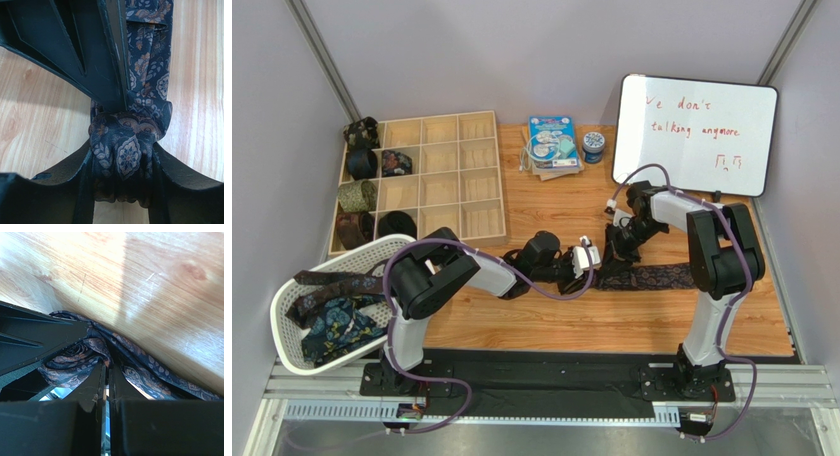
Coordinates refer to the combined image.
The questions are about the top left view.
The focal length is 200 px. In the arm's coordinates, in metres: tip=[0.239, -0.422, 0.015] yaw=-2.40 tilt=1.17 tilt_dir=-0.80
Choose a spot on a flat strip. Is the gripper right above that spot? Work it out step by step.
Flat strip: at (150, 56)
Where the gripper would land: (122, 139)
Gap right in the picture ≈ 0.021 m
Gap up in the picture ≈ 0.060 m
Picture right, in the arm's axes = (cos(yaw), sin(yaw)) = (cos(-2.40), sin(-2.40)) = (-0.737, -0.675)
Picture up, in the arm's axes = (-sin(yaw), cos(yaw)) = (0.675, -0.737)
Move = gap right · picture right + gap up · picture up = 0.021 · (-0.737, -0.675) + 0.060 · (0.675, -0.737) = (0.025, -0.058) m
Target = tip + move = (0.239, -0.422) + (0.025, -0.058) = (0.264, -0.480) m
Distance to move = √(0.025² + (-0.058)²) = 0.063 m
Lined up (within 0.02 m)? 0.063 ≥ 0.02, so no
